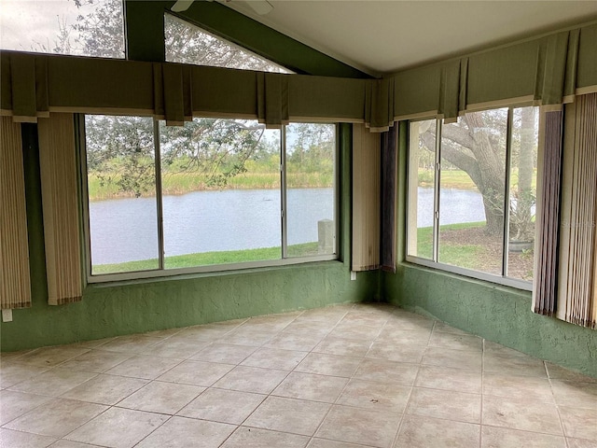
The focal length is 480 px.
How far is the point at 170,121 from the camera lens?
457 centimetres

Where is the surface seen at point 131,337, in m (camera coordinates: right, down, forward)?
(-1.63, 1.11, 4.68)

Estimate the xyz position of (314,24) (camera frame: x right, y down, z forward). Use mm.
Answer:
(163, -1993, 4801)

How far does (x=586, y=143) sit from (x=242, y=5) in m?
3.37

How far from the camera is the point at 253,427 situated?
3.02 meters

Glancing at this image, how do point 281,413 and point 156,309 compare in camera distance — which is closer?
point 281,413

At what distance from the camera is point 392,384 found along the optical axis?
3617 millimetres

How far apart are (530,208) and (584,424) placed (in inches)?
72.8

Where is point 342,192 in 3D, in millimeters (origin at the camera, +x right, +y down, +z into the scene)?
(525, -370, 5684)

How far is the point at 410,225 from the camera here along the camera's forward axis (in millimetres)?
5621

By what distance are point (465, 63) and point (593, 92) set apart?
1.24 m

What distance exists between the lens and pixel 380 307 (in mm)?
5652

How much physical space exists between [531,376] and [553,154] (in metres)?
1.74

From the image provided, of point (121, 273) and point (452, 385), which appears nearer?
point (452, 385)

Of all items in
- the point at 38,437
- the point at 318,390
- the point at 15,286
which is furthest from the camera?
the point at 15,286

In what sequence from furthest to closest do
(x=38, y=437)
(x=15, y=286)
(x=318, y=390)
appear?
(x=15, y=286) → (x=318, y=390) → (x=38, y=437)

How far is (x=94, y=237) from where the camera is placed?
15.3 feet

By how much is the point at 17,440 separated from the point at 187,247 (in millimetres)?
2463

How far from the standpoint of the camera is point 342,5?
13.9 feet

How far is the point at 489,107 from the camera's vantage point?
422 cm

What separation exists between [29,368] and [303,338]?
2.37m

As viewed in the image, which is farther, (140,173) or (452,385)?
(140,173)

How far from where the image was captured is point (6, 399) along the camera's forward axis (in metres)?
3.42
